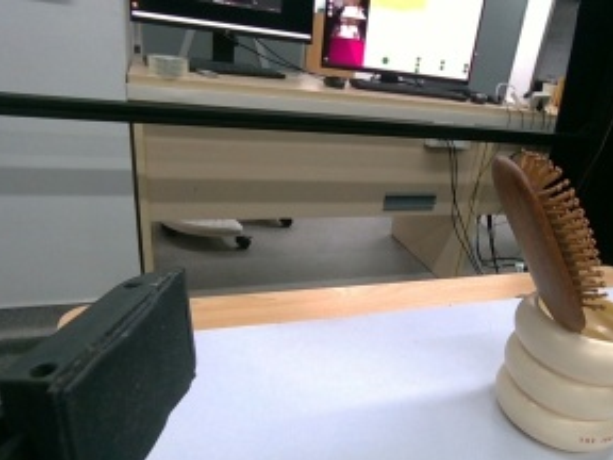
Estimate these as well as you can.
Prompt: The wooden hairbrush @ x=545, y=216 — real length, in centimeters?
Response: 11.0 centimeters

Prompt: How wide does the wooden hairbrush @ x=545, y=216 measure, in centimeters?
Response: 4.3 centimeters

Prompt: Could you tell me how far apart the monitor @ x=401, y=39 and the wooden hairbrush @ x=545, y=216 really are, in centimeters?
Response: 165.4 centimeters

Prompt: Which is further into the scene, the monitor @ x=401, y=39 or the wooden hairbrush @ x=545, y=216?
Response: the monitor

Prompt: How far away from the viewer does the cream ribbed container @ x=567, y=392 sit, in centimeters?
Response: 33.2 centimeters

